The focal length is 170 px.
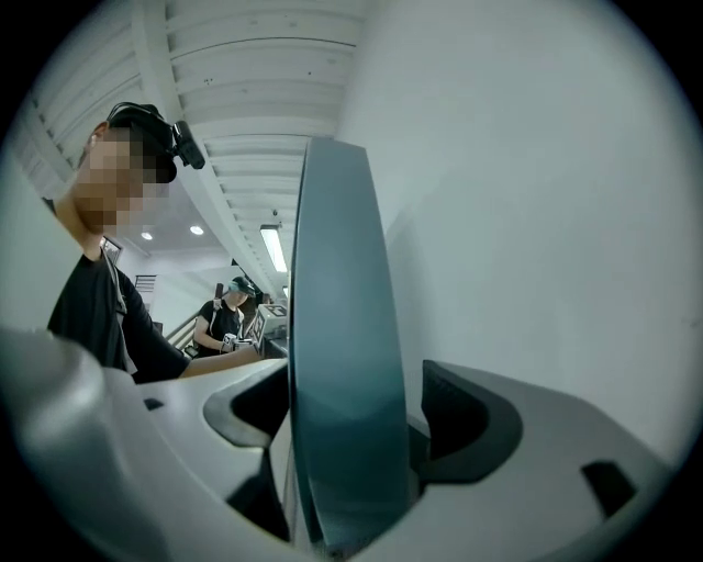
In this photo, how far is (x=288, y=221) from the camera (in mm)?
2096

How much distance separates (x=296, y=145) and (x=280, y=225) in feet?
3.866

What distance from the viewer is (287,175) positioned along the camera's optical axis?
1448 mm

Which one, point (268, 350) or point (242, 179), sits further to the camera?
point (242, 179)

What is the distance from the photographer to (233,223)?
6.118 ft

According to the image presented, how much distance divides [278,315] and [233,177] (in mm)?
1874

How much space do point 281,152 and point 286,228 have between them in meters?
1.154

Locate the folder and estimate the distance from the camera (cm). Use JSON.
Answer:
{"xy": [342, 330], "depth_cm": 9.6}

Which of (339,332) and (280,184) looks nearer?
(339,332)

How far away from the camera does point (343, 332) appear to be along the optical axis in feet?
0.314

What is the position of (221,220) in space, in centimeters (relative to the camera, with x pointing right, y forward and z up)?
(-153.1, 156.1, 70.3)

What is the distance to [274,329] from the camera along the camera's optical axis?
278 mm

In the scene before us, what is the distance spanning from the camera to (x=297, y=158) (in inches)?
50.96

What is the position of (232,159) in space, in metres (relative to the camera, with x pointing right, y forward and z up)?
(-1.143, 1.149, 1.143)

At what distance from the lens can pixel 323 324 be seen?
0.311 feet

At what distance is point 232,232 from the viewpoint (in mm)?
1876

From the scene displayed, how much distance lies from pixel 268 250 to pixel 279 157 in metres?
1.210
